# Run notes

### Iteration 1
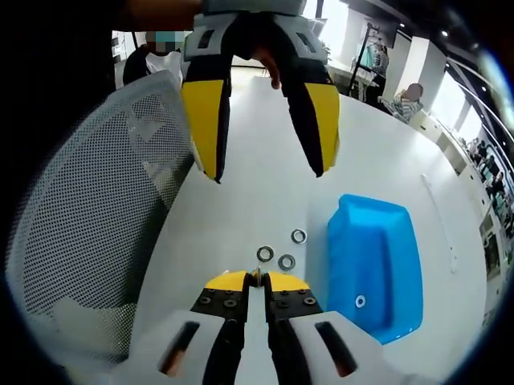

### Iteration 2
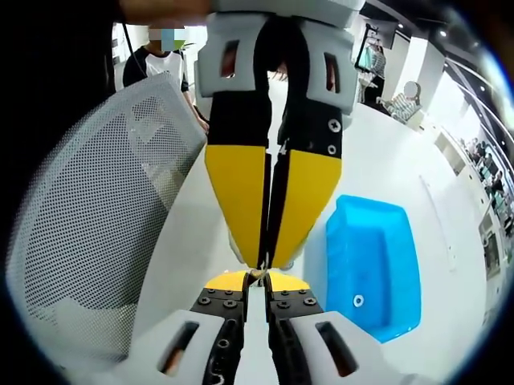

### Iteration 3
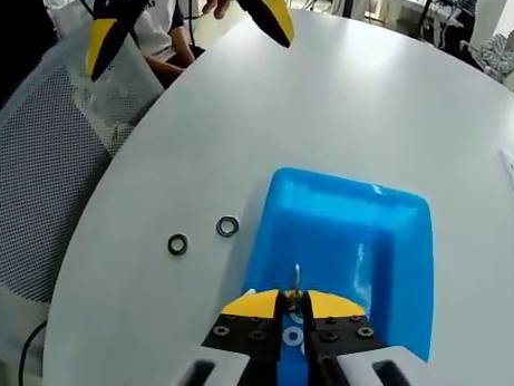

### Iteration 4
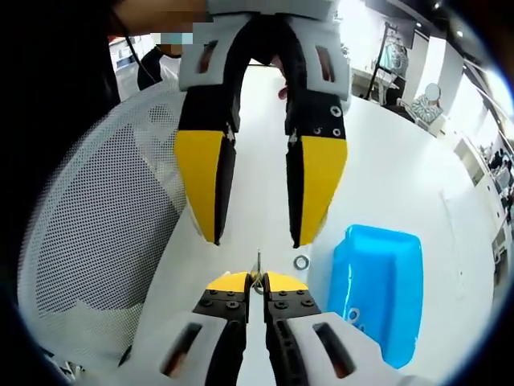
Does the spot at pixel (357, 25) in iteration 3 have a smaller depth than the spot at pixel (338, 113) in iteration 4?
nope
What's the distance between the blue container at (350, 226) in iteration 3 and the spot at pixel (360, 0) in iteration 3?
about 244.9cm
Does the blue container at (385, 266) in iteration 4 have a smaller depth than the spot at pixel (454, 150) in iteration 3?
yep
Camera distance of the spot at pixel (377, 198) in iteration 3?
about 15.8cm
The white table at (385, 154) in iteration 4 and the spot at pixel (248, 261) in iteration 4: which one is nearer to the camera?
the spot at pixel (248, 261) in iteration 4
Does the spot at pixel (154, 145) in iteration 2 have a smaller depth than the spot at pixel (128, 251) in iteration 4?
nope
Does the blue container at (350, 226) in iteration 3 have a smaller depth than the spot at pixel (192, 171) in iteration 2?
yep
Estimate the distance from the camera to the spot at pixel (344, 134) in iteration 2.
about 37.2cm
